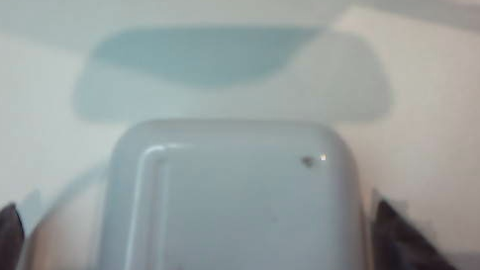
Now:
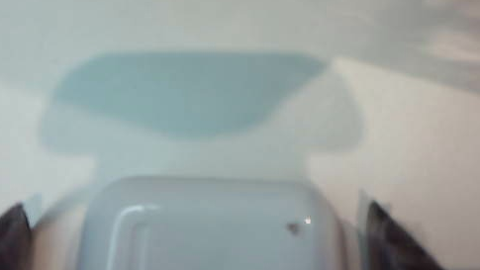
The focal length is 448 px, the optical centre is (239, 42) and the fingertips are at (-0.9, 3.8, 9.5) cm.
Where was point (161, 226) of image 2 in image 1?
[182, 162]
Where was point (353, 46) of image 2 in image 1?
out of view
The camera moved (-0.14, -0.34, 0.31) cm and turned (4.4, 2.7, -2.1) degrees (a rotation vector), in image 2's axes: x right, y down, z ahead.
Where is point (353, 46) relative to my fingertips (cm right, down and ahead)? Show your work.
In image 1: out of view, so can't triangulate
Depth ≈ 12.6 cm
Right of the camera = (x - centre x) × depth / focal length = (353 - 239) × 12.6 / 448 = 3.2 cm
Down from the camera = (y - centre y) × depth / focal length = (46 - 42) × 12.6 / 448 = 0.1 cm
Offset = (right, down, depth) - fingertips = (3.2, 0.1, 12.6) - (-0.9, 3.8, 9.5) = (4.1, -3.7, 3.1) cm
Is that point where the fingertips would close? no
